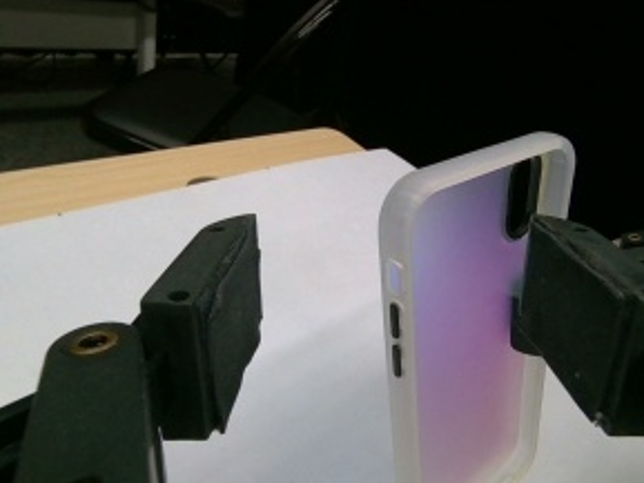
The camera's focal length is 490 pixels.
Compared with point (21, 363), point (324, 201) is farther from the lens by 20.7 centimeters.
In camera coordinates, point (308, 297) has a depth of 38.6 centimeters.
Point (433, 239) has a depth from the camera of 12.8 centimeters.
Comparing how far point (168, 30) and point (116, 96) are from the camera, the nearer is point (116, 96).
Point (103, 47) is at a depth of 164.2 centimeters.
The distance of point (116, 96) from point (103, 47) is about 76.6 centimeters.
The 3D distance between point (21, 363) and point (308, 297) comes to 19.1 centimeters.
